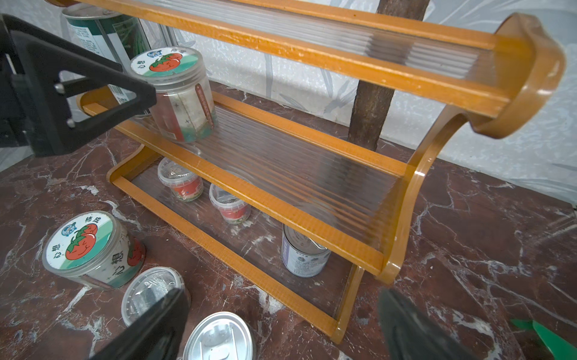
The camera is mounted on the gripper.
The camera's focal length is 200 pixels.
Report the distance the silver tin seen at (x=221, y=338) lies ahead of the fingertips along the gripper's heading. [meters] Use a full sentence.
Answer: The forward distance from the fingertips along the approach axis to the silver tin seen at (x=221, y=338) is 0.070 meters.
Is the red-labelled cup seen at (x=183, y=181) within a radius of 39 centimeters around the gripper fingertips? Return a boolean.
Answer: true
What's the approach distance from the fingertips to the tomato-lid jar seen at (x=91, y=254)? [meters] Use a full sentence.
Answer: In the gripper's forward direction, the gap from the tips to the tomato-lid jar seen at (x=91, y=254) measures 0.128 meters.
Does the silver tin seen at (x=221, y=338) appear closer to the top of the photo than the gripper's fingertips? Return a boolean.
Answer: False.
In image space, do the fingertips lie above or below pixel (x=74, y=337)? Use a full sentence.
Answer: The fingertips appear above pixel (x=74, y=337) in the picture.
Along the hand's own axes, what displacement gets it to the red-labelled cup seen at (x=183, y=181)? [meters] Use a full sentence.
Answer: In the gripper's own frame, the offset from the fingertips to the red-labelled cup seen at (x=183, y=181) is 0.168 meters to the left, 0.065 meters down and 0.241 meters forward.
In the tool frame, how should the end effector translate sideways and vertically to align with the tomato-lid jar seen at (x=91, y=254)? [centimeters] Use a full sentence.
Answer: In the tool frame, pointing the fingers straight at the tomato-lid jar seen at (x=91, y=254) calls for a shift of 24.6 centimeters to the left and 10.5 centimeters down.
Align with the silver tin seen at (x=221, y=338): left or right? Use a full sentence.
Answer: Horizontally, the silver tin seen at (x=221, y=338) is offset from the gripper to the left.
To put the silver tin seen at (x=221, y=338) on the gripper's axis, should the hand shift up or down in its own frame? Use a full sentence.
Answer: To aim directly at the silver tin seen at (x=221, y=338), the end effector must shift, in its own frame, down.
